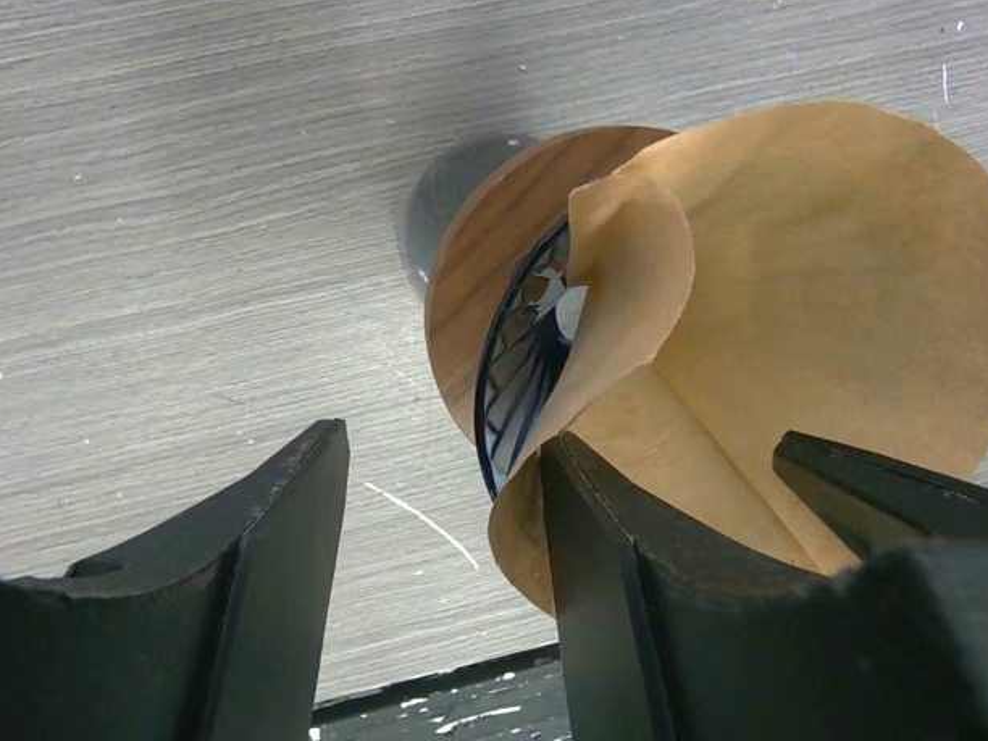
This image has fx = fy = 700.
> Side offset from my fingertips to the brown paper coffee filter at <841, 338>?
Right by 8.0 cm
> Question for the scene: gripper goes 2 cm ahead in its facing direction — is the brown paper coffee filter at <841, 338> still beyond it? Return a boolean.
False
